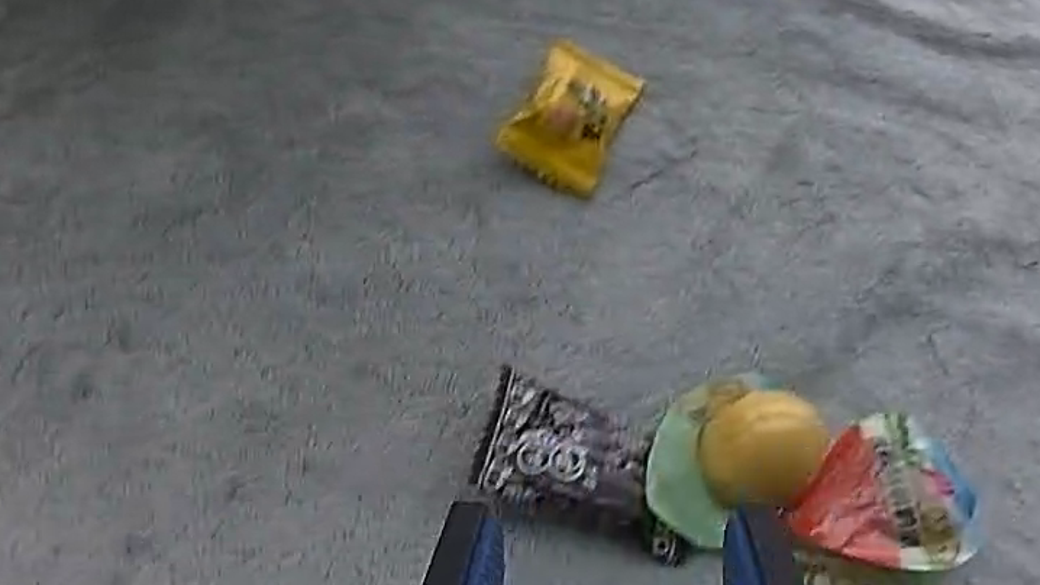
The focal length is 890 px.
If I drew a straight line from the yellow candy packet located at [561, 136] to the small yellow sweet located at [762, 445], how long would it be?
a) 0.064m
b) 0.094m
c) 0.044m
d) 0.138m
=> b) 0.094m
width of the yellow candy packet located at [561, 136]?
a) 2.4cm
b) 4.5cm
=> a) 2.4cm
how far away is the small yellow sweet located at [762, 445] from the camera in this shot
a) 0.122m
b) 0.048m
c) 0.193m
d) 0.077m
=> c) 0.193m
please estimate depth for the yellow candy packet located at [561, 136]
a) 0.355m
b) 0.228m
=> b) 0.228m
